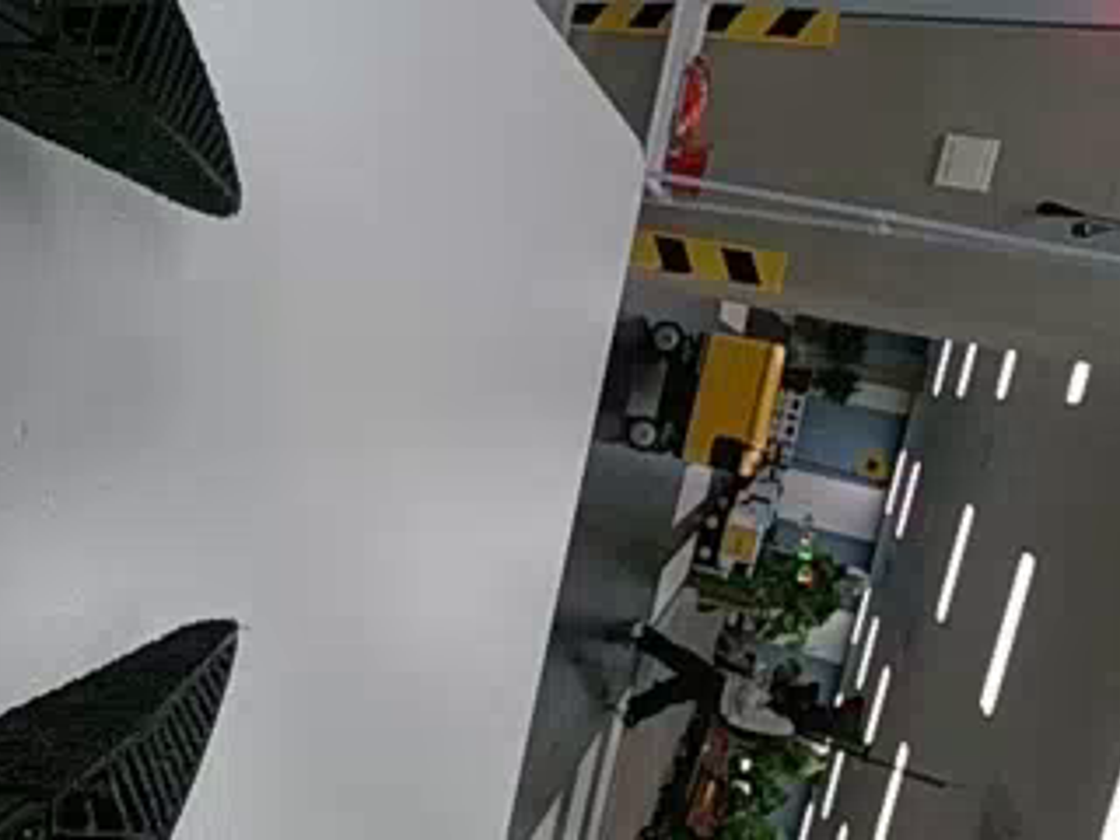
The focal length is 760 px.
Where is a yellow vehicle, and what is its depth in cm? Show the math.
Pixel: (708, 425)
Edge pixels: (692, 460), (718, 333)
Apparent span = sqrt((718 - 692)**2 + (460 - 333)**2) = 130 px
Real span ~ 69.9 cm
Depth = focal length * real span / apparent span = 760 * 69.9 / 130 = 408.6 cm
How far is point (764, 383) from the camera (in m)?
4.003
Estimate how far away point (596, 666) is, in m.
4.885
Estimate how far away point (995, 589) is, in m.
6.394
